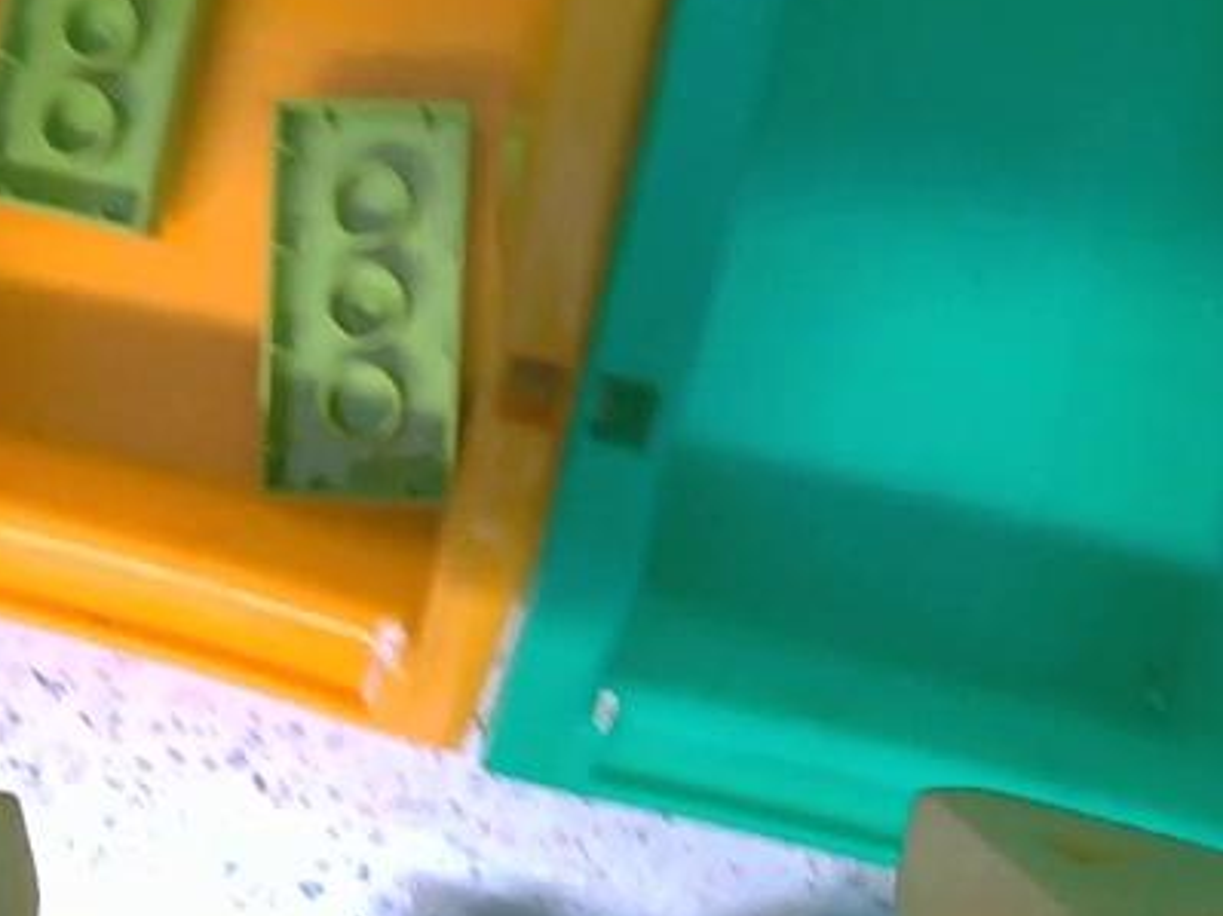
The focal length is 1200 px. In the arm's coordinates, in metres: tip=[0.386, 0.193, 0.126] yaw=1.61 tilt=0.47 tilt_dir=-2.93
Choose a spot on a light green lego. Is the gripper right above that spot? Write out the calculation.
Light green lego: at (96, 26)
Spot straight below the gripper: (502, 683)
Error right in the image ≈ -0.067 m
Error up in the image ≈ 0.098 m
Image right, in the arm's axes = (cos(yaw), sin(yaw)) = (cos(1.61), sin(1.61)) = (-0.039, 0.999)
Image up, in the arm's axes = (-sin(yaw), cos(yaw)) = (-0.999, -0.039)
Move = error right · image right + error up · image up = -0.067 · (-0.039, 0.999) + 0.098 · (-0.999, -0.039) = (-0.095, -0.071) m
Target = tip + move = (0.386, 0.193) + (-0.095, -0.071) = (0.291, 0.122) m
Distance to move = √((-0.095)² + (-0.071)²) = 0.119 m
Lined up (within 0.02 m)? 0.119 ≥ 0.02, so no
